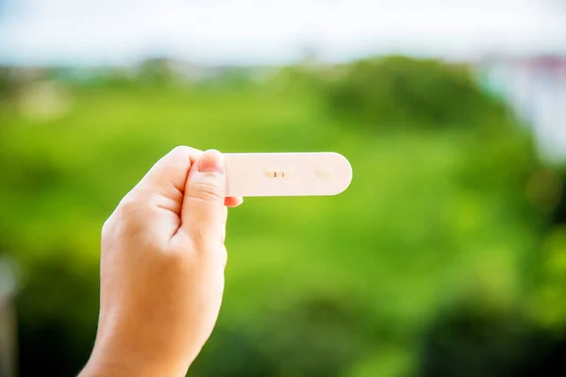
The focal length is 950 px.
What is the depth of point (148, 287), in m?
0.43
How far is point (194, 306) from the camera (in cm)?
43.8
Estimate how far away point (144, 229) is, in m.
0.44
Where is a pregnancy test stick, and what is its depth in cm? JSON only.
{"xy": [287, 173], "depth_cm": 49.5}
